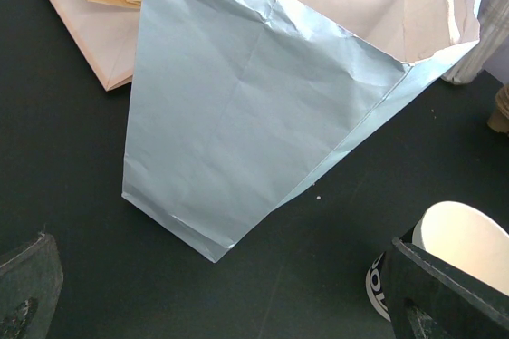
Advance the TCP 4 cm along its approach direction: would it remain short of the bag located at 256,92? Yes
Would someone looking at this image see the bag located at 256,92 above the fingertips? Yes
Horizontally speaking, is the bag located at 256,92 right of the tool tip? Yes
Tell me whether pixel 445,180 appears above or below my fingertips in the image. Above
